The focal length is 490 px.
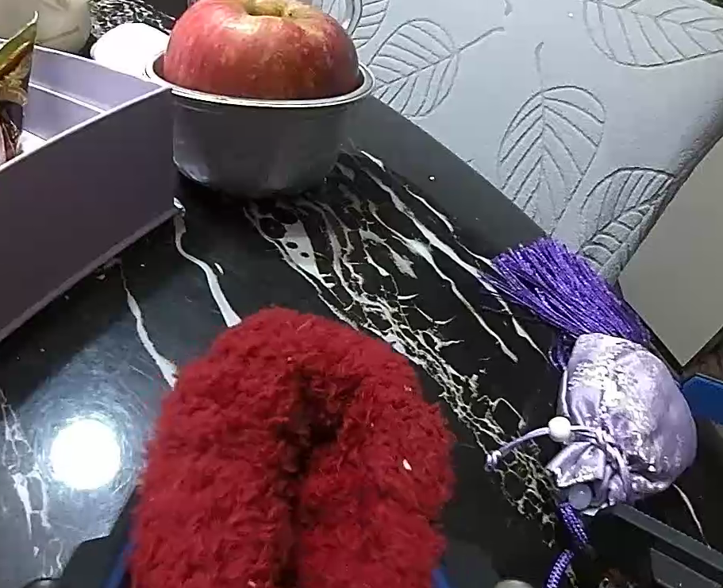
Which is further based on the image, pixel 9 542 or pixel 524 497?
pixel 524 497

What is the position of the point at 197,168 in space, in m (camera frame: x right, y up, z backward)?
(-0.065, 0.053, -0.189)

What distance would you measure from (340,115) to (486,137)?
23.8 cm

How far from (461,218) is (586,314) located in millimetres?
78

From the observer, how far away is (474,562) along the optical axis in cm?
8.2

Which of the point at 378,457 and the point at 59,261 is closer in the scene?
the point at 378,457

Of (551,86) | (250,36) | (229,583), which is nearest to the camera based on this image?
(229,583)

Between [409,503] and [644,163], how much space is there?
334 millimetres

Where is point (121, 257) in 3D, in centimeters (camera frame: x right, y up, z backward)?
(-8.9, 1.6, -16.8)

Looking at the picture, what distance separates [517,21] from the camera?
0.358 m

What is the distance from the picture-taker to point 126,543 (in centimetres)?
7.6

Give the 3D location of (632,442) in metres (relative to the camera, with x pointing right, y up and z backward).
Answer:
(0.087, -0.042, -0.131)

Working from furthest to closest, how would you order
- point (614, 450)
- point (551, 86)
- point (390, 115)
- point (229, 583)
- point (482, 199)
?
1. point (551, 86)
2. point (390, 115)
3. point (482, 199)
4. point (614, 450)
5. point (229, 583)

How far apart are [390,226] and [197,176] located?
0.086m

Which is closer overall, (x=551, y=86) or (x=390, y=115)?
(x=390, y=115)

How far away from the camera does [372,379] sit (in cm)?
10.5

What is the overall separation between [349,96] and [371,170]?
0.075 meters

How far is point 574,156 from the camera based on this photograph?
13.58 inches

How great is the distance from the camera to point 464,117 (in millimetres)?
391

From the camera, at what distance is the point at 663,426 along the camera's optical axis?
5.36 inches

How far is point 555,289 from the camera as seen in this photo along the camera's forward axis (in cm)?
20.7

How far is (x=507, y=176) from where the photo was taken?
1.236 feet

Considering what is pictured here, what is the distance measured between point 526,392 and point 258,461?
120 millimetres
